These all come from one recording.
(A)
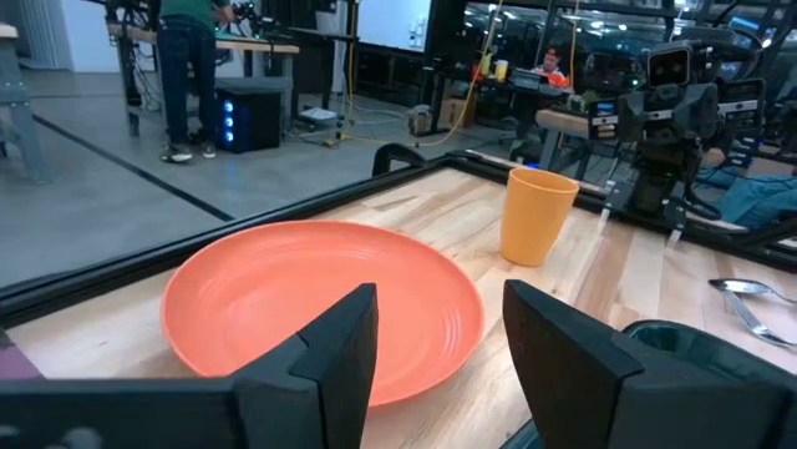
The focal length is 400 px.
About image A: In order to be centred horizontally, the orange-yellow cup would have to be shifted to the left.
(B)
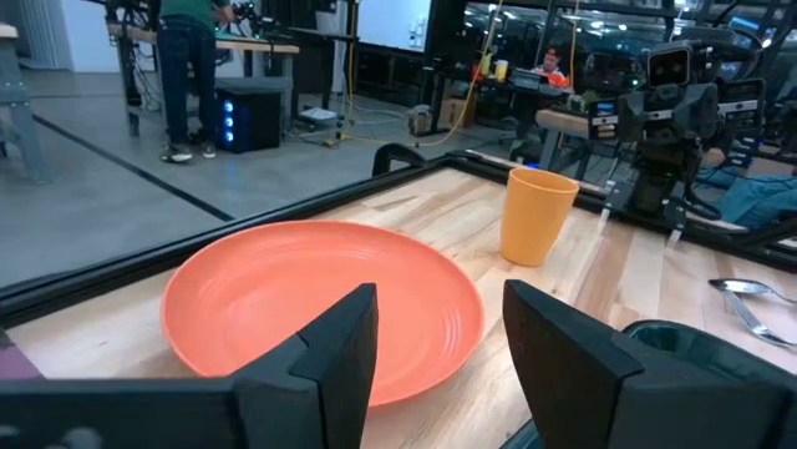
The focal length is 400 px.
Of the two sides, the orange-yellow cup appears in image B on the right.
